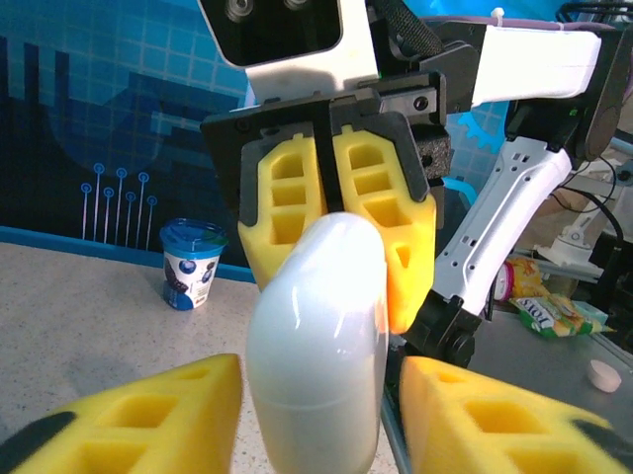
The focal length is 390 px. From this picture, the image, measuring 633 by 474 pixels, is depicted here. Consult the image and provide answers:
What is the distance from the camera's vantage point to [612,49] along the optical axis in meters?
0.341

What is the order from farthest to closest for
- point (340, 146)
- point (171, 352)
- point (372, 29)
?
point (171, 352), point (372, 29), point (340, 146)

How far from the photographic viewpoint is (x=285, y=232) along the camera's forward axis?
0.384ft

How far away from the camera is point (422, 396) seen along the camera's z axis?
7.6 cm

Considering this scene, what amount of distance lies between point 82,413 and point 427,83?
0.154 metres

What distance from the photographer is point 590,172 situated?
54.7 cm

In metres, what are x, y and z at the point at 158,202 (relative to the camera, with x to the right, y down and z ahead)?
(-0.279, -0.059, 0.679)

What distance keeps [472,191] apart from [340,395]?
663 millimetres

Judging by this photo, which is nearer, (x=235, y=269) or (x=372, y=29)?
(x=372, y=29)

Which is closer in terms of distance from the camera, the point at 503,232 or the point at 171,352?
the point at 503,232

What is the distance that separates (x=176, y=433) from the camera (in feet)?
0.188

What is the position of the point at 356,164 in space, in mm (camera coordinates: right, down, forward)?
(13, -24, 129)

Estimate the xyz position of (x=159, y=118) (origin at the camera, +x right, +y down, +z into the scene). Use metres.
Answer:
(-0.258, -0.194, 0.631)

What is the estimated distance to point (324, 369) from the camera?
6.8 cm

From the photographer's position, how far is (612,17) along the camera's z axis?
41.4cm

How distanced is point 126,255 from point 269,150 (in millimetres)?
634

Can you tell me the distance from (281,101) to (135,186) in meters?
0.598

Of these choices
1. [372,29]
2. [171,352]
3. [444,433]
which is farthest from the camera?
[171,352]

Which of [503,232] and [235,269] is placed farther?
[235,269]

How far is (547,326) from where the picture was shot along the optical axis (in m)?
0.729

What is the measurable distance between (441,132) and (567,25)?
307mm

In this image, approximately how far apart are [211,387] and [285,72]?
0.119 meters

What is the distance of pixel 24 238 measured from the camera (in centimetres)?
64.3
